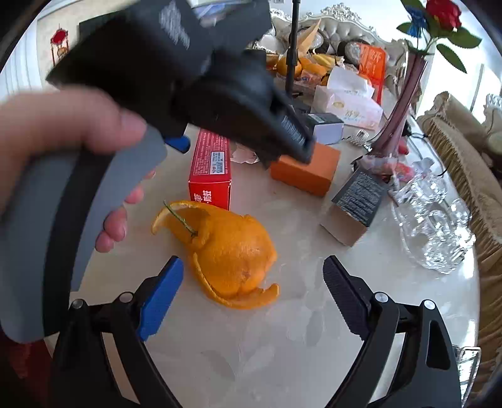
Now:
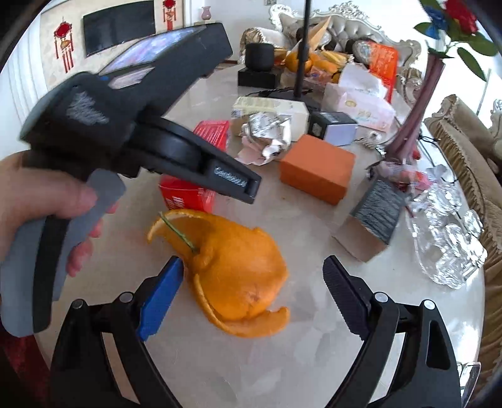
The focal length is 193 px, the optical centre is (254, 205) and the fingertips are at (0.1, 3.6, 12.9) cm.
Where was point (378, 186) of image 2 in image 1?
[360, 177]
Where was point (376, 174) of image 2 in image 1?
[359, 167]
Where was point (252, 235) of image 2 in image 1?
[243, 221]
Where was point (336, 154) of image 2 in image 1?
[322, 151]
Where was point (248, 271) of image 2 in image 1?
[239, 250]
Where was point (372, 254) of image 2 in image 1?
[356, 238]
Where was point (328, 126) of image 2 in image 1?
[315, 127]
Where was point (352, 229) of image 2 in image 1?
[336, 216]
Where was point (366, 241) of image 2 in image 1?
[350, 227]
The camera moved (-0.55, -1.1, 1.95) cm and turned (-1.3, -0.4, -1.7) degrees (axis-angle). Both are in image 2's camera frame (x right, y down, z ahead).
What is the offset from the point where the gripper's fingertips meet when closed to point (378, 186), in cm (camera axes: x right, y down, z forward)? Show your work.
Same point in image 1: (360, 177)
Lens distortion: too large to triangulate
Depth ≈ 14.9 cm
Right of the camera ≈ 11.4 cm
Down from the camera ≈ -1.7 cm
Offset = (right, down, depth) - fingertips = (11.4, -1.7, 14.9) - (0.1, 3.6, 12.9) = (11.3, -5.3, 2.0) cm
Between the fingers? no
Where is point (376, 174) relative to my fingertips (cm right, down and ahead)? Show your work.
Same point in image 1: (359, 167)
Lens distortion: too large to triangulate
Depth ≈ 16.1 cm
Right of the camera ≈ 12.0 cm
Down from the camera ≈ -3.0 cm
Offset = (right, down, depth) - fingertips = (12.0, -3.0, 16.1) - (0.1, 3.6, 12.9) = (11.9, -6.6, 3.2) cm
Between the fingers? no
